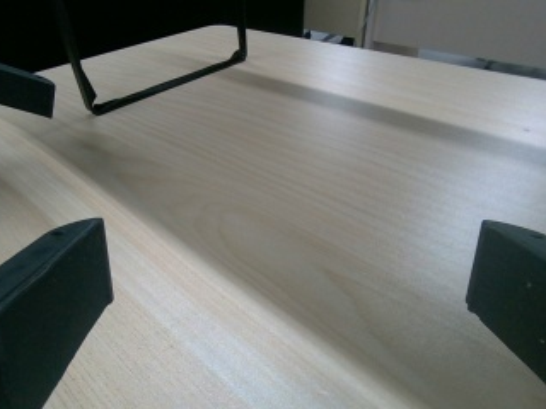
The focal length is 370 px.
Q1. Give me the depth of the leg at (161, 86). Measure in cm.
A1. ~30.4 centimeters

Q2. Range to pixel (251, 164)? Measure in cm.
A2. ~21.7 centimeters

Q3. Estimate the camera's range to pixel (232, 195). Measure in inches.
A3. ~7.7 inches

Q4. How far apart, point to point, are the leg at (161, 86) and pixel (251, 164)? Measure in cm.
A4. ~14.0 centimeters

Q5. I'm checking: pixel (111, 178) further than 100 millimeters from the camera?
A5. yes

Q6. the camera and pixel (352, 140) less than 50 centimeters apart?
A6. yes

